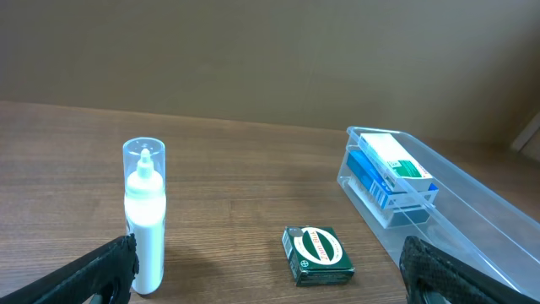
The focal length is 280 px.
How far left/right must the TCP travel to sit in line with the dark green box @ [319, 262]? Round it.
The left/right gap between the gripper fingers and the dark green box @ [319, 262] measures 5 cm right.

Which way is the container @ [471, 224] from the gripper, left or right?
With the gripper as reference, the container @ [471, 224] sits to the right.

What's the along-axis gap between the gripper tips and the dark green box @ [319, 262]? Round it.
The remaining forward travel before the fingers are even with the dark green box @ [319, 262] is 14 cm.

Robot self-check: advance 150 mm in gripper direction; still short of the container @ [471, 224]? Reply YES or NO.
YES.

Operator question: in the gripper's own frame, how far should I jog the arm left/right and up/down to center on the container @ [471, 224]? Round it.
Aligning the claw with the container @ [471, 224] in the gripper's own frame takes 27 cm right and 18 cm down.

